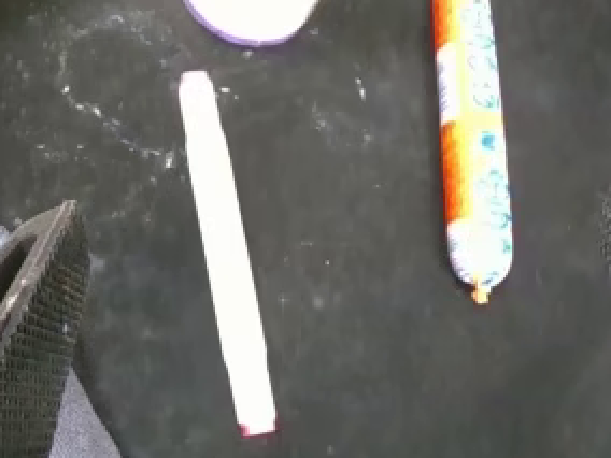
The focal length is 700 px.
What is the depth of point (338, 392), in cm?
28.4
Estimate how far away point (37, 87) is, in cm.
28.7
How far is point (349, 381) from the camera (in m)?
0.286
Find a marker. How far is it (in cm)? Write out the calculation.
Location: (224, 256)
Edges: (191, 71), (260, 434)
Size in pixels = sqrt((260 - 191)**2 + (434 - 71)**2) = 369 px
Actual size ~ 15.6 cm
Distance = focal length * actual size / size in pixels = 700 * 15.6 / 369 = 29.6 cm
